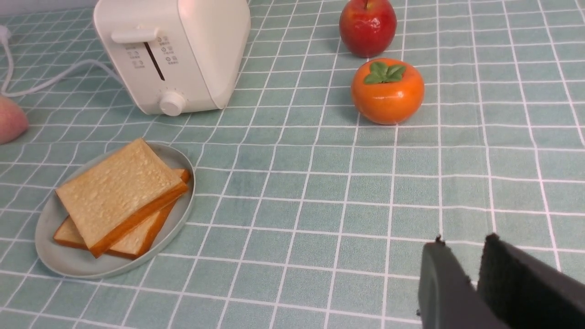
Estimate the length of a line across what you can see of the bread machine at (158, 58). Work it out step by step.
Real span ≈ 17.9 cm
Opposite edges: (109, 58), (241, 58)
Apparent span = 241 - 109 = 132 px
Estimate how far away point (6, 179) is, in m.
0.569
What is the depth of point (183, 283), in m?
0.411
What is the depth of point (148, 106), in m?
0.560
